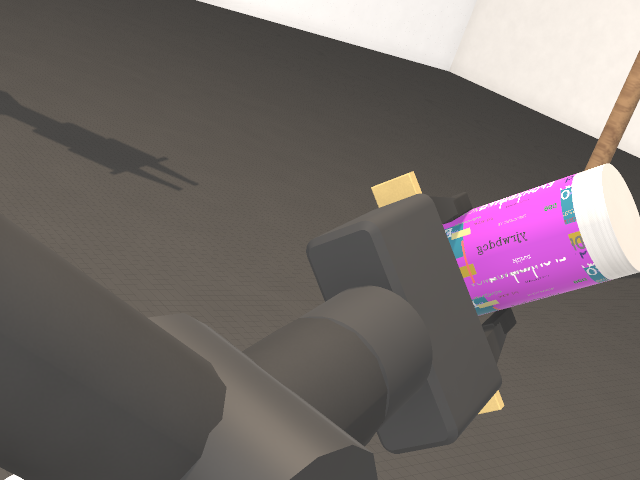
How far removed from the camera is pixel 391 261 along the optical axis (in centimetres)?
35.8

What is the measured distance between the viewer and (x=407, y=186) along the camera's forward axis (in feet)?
1.356

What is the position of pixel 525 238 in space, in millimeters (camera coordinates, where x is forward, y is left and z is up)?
(437, -100, 1)

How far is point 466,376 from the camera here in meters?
0.381

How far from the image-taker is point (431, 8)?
13.425 ft

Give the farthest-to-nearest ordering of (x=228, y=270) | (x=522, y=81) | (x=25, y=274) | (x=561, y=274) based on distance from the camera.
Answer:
(x=522, y=81), (x=228, y=270), (x=561, y=274), (x=25, y=274)

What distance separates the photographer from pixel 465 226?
1.515 ft

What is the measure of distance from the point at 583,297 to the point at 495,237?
0.916 m

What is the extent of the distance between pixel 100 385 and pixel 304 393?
80mm

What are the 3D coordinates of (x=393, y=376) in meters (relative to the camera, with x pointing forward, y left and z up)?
(0.321, -0.026, -0.049)

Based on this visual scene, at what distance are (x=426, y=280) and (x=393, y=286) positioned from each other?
2.5 centimetres

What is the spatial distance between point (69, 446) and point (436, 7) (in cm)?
409.4

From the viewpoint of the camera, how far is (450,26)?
422.3 cm

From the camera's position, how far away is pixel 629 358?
1.115 metres

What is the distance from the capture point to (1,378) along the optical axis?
20.2cm

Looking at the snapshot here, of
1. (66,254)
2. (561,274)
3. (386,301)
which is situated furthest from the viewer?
(66,254)

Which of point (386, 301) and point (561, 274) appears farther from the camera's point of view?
point (561, 274)

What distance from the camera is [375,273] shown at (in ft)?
1.180

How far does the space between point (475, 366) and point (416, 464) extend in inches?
12.41

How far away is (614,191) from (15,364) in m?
0.319

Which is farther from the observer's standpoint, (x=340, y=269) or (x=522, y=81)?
(x=522, y=81)

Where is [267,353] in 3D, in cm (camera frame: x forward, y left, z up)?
(29.0, 1.7, -3.7)
